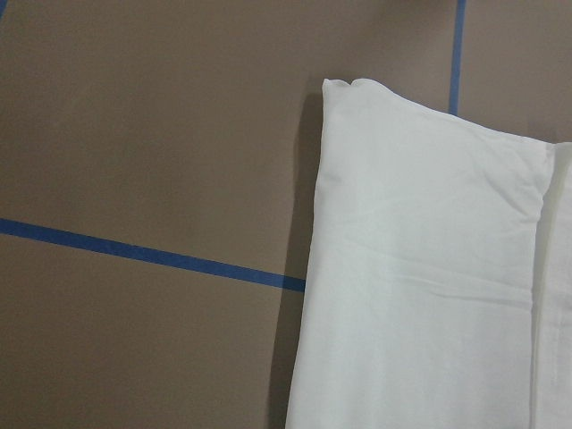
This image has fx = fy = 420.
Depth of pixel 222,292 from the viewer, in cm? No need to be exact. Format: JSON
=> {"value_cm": 31}
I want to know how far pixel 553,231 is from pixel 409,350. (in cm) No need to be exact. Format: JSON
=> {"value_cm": 20}
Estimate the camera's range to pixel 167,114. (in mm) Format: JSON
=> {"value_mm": 328}
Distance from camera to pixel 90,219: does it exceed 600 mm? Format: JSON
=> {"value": false}
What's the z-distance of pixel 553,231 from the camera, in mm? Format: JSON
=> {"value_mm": 406}
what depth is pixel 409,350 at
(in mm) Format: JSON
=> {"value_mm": 339}
